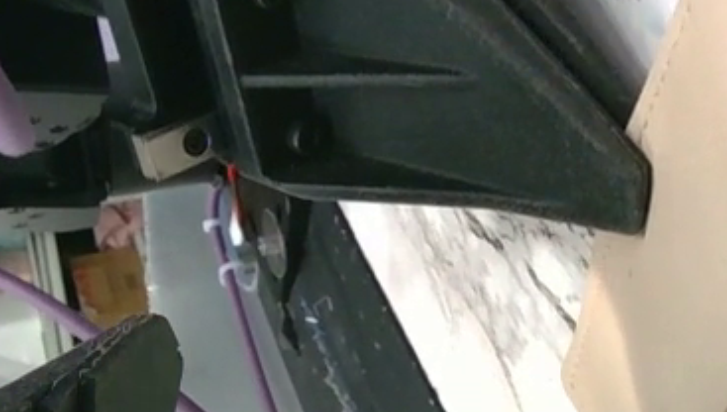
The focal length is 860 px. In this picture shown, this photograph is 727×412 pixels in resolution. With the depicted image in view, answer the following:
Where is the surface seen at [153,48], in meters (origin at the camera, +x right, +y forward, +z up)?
(-0.039, 0.166, 0.030)

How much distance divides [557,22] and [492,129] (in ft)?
0.073

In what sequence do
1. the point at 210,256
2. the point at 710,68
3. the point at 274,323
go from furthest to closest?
1. the point at 210,256
2. the point at 274,323
3. the point at 710,68

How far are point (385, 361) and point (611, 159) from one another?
182 millimetres

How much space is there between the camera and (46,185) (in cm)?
36.3

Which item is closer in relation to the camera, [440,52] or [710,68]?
[710,68]

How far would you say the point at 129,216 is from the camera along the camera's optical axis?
8.991 ft

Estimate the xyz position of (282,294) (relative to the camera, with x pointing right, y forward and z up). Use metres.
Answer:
(-0.035, 0.380, -0.039)

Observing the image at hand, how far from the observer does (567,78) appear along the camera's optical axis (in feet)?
0.437

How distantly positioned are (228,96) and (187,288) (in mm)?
557

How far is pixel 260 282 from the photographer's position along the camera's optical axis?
437mm

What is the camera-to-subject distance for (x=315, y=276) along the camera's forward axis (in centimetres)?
35.5

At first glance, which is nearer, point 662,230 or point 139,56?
point 662,230

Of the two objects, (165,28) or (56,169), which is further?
(56,169)

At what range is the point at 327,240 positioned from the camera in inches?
13.17

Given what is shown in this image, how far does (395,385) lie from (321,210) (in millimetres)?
78

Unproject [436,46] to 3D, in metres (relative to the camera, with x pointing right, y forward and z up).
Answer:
(0.012, 0.140, 0.026)

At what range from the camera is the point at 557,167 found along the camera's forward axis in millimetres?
133

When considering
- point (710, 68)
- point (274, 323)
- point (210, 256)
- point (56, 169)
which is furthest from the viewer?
point (210, 256)

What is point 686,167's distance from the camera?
0.119 m

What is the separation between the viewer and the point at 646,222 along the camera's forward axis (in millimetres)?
130

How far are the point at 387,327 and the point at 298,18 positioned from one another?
15.1cm
